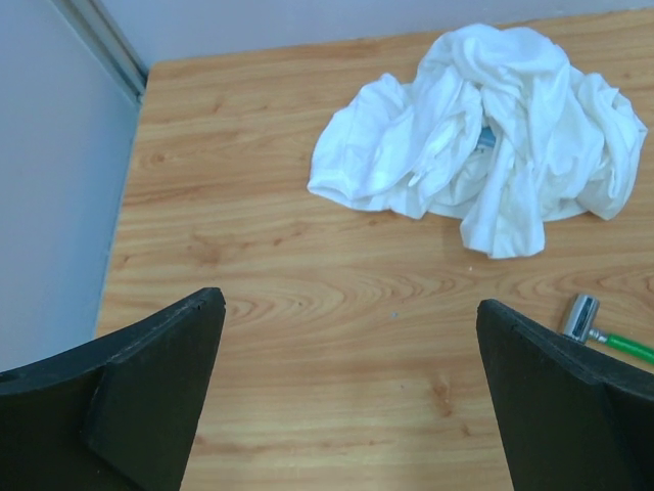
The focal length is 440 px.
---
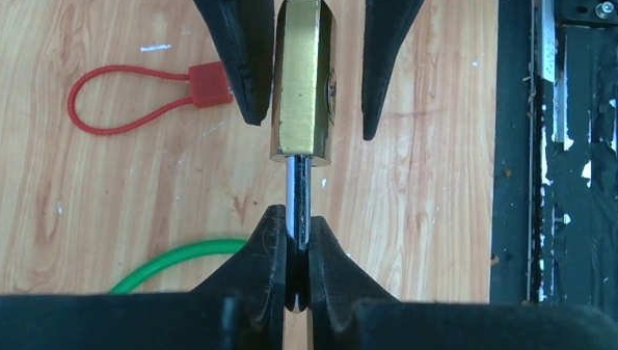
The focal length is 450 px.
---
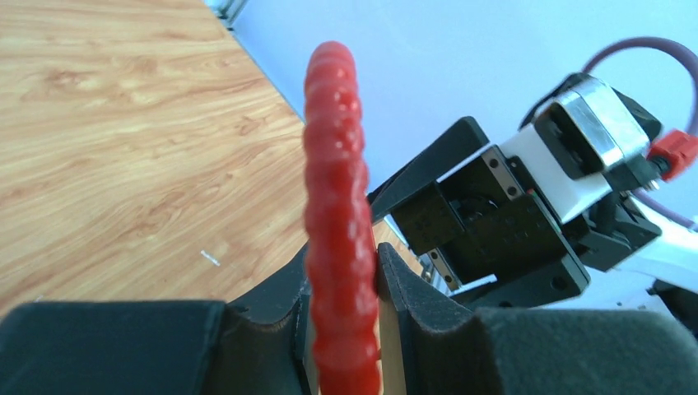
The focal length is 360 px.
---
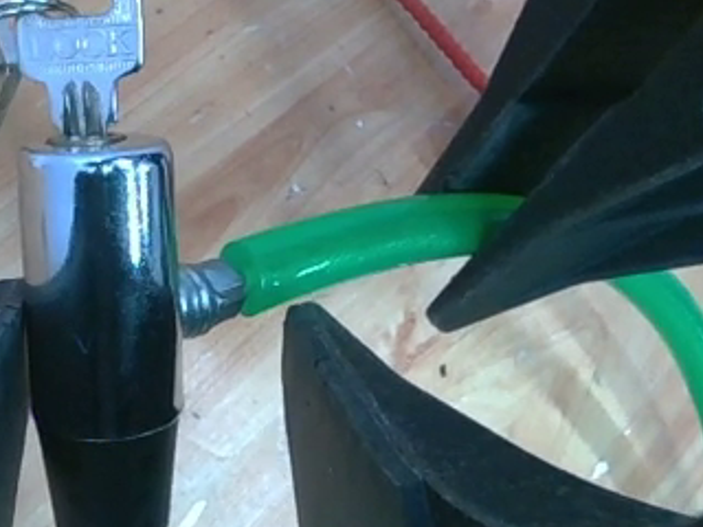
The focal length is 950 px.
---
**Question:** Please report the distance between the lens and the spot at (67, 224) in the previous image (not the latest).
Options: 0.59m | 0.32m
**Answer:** 0.32m

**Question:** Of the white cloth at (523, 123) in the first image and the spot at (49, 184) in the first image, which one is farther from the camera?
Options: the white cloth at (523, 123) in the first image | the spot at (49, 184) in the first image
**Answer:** the spot at (49, 184) in the first image

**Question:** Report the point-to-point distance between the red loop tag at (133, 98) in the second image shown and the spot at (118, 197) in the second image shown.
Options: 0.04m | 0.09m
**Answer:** 0.09m

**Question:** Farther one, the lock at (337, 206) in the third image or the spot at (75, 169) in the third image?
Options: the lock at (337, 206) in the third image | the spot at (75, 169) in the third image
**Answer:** the spot at (75, 169) in the third image

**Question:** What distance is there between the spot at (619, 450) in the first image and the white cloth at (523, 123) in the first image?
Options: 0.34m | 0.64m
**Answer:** 0.34m

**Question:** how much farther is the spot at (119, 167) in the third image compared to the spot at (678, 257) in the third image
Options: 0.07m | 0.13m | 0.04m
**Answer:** 0.07m

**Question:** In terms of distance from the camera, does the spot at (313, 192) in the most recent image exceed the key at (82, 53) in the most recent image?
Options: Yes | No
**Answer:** Yes

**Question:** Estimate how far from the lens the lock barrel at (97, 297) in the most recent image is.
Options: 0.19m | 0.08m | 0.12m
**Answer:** 0.12m

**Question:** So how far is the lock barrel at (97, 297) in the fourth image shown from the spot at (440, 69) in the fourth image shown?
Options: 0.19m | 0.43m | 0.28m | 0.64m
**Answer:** 0.19m

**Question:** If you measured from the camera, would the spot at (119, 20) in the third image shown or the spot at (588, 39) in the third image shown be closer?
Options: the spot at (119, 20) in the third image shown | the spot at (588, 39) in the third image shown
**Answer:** the spot at (119, 20) in the third image shown

